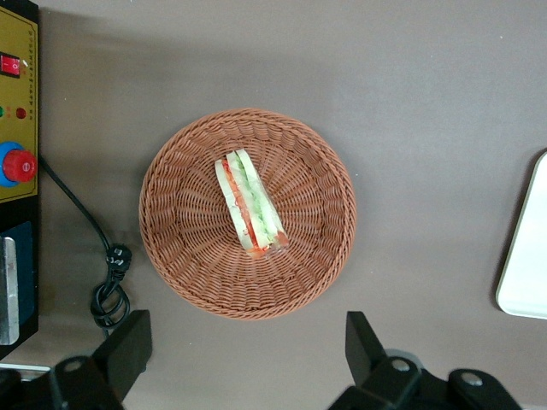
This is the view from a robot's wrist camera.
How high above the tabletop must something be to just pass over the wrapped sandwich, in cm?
Its top is 13.2 centimeters up.
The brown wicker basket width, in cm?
I'd put it at 29.0 centimeters.
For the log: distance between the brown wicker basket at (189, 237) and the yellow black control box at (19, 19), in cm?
That's roughly 34.7 centimeters.
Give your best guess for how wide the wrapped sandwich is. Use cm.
Around 4.9 centimeters, I'd say.
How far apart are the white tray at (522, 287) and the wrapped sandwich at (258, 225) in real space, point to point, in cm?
Approximately 44.1 centimeters.
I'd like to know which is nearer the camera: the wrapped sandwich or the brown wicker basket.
The wrapped sandwich is closest.
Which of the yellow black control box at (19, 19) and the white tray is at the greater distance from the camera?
Farther: the white tray
